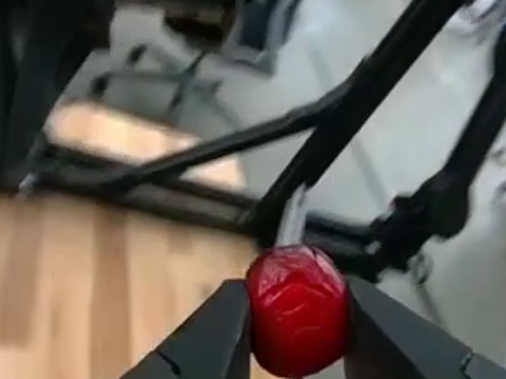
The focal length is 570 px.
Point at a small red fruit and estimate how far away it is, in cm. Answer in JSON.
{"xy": [299, 313], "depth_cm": 9.9}
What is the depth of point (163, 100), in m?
2.434
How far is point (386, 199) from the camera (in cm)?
305.3
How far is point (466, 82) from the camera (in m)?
5.120
